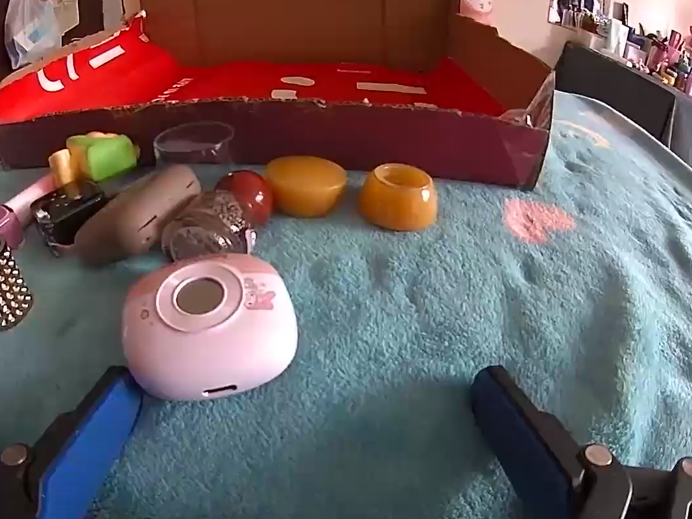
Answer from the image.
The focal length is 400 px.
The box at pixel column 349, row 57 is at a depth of 398 mm.
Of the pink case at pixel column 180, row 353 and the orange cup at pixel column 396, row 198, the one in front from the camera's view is the pink case.
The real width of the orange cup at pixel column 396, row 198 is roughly 35 mm.
